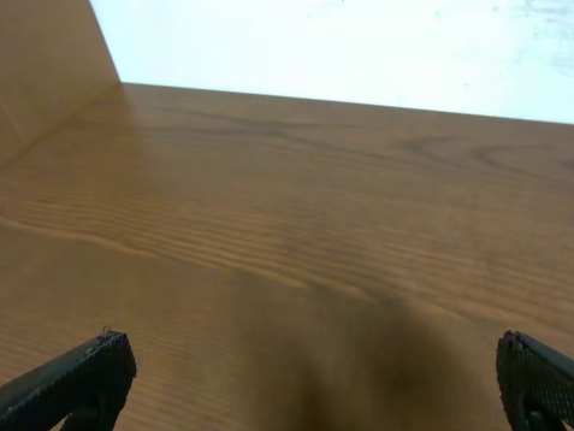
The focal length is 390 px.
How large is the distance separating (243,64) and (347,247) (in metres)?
0.377

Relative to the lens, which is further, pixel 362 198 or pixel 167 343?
pixel 362 198

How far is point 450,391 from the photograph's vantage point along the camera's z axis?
279 millimetres

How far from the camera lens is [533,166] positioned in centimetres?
45.6

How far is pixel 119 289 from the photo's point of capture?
1.232 feet

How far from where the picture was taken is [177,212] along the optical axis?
44.8 centimetres

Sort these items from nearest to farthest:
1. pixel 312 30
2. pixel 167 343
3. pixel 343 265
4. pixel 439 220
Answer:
pixel 167 343 < pixel 343 265 < pixel 439 220 < pixel 312 30

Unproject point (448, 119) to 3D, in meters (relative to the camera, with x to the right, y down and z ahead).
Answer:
(0.231, -0.137, 0.546)

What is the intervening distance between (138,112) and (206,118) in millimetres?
116

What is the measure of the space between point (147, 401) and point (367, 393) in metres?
0.164

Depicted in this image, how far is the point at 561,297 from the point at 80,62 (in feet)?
2.348

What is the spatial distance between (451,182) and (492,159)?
2.92 inches

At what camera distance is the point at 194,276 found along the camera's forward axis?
0.380 meters

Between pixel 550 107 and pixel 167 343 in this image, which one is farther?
pixel 550 107

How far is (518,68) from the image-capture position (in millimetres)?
487

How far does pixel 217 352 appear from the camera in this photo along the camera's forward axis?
1.049 feet

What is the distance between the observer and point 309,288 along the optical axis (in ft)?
1.171

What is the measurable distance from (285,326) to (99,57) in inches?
22.83

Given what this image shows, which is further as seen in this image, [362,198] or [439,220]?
[362,198]

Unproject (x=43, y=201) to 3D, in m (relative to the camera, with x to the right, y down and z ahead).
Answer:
(-0.291, -0.017, 0.483)

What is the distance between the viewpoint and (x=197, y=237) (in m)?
0.416

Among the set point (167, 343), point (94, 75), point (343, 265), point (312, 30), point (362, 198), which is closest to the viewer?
point (167, 343)

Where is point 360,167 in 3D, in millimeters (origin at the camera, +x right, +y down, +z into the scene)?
(92, -59, 481)
